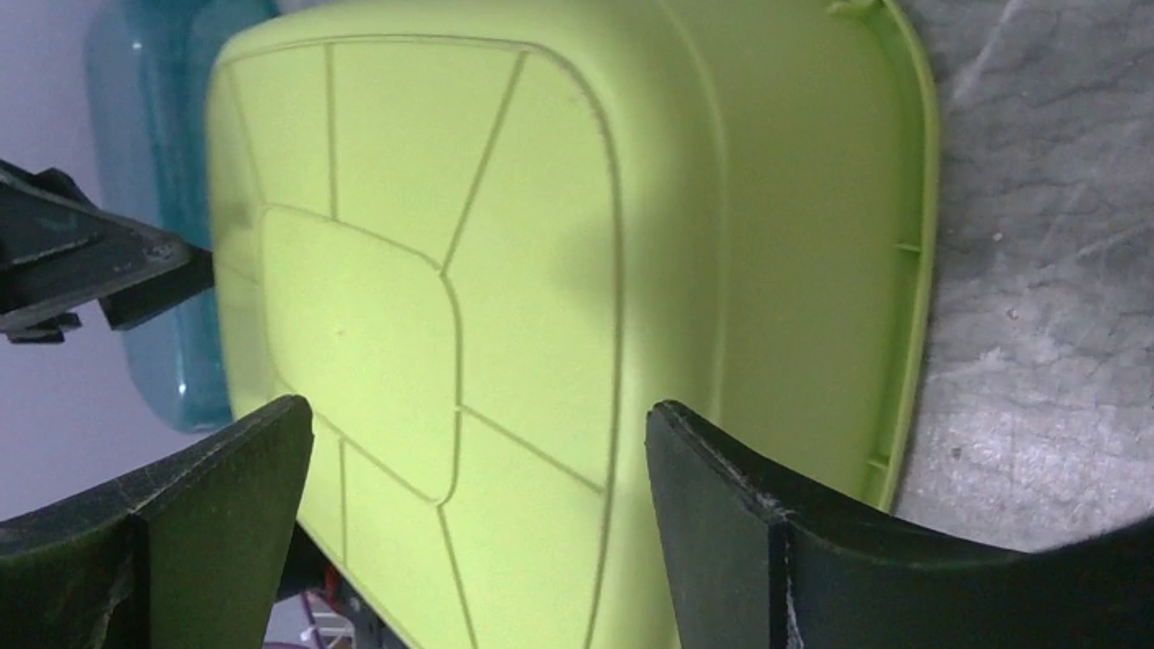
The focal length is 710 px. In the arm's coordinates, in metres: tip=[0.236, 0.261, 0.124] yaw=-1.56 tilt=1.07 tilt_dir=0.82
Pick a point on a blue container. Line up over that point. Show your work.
Blue container: at (164, 28)
Where the gripper would land: (595, 384)
Offset right in the image ≈ -0.401 m
Offset up in the image ≈ 0.138 m
Image right, in the arm's axes = (cos(yaw), sin(yaw)) = (cos(-1.56), sin(-1.56)) = (0.011, -1.000)
Image up, in the arm's axes = (-sin(yaw), cos(yaw)) = (1.000, 0.011)
Move = offset right × image right + offset up × image up = -0.401 × (0.011, -1.000) + 0.138 × (1.000, 0.011) = (0.134, 0.403) m
Target = tip + move = (0.236, 0.261) + (0.134, 0.403) = (0.370, 0.664) m
Distance to move = √(0.134² + 0.403²) = 0.425 m
Already lined up (within 0.02 m)? 0.425 ≥ 0.02, so no
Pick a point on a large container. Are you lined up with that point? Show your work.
Large container: at (572, 162)
Where the gripper would land: (595, 384)
Offset right in the image ≈ -0.008 m
Offset up in the image ≈ 0.051 m
Image right, in the arm's axes = (cos(yaw), sin(yaw)) = (cos(-1.56), sin(-1.56)) = (0.011, -1.000)
Image up, in the arm's axes = (-sin(yaw), cos(yaw)) = (1.000, 0.011)
Move = offset right × image right + offset up × image up = -0.008 × (0.011, -1.000) + 0.051 × (1.000, 0.011) = (0.051, 0.009) m
Target = tip + move = (0.236, 0.261) + (0.051, 0.009) = (0.287, 0.270) m
Distance to move = √(0.051² + 0.009²) = 0.052 m
Lined up (within 0.02 m)? 0.052 ≥ 0.02, so no
